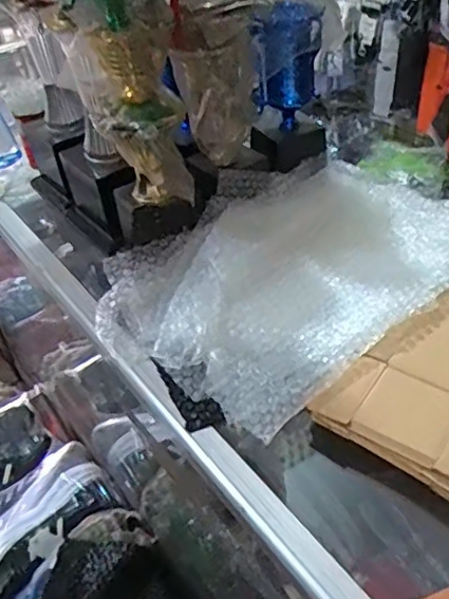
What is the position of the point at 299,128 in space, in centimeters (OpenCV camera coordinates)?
(10.3, -23.4, 81.9)

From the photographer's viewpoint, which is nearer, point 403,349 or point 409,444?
point 409,444

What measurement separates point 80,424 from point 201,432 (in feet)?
3.179

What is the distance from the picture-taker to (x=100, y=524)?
42.76 inches

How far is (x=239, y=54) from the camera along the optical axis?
2.135 ft

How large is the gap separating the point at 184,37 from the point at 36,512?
0.878m

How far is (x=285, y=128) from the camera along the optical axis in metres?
0.817

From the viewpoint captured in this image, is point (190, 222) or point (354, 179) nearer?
point (190, 222)

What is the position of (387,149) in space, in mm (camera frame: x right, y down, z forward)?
(698, -643, 2552)

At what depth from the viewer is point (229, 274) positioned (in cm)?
67.6

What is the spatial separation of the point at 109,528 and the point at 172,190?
0.651 metres

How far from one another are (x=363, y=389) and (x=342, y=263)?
0.616 ft

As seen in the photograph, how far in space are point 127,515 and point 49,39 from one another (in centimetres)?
77.8

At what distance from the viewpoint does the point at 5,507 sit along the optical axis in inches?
46.63

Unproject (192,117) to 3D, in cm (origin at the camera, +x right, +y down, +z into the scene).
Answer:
(-3.6, -21.0, 69.9)

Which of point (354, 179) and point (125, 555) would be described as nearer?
point (354, 179)

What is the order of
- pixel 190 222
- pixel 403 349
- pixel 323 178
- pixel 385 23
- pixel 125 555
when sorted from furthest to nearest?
pixel 385 23 > pixel 125 555 > pixel 323 178 > pixel 190 222 > pixel 403 349

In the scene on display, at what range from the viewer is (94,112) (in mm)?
667

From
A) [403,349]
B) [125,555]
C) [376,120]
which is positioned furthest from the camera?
[376,120]

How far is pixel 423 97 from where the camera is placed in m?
2.228

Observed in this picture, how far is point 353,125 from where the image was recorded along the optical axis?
8.523 feet

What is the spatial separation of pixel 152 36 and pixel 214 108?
109 mm

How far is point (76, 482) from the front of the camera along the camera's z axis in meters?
1.167
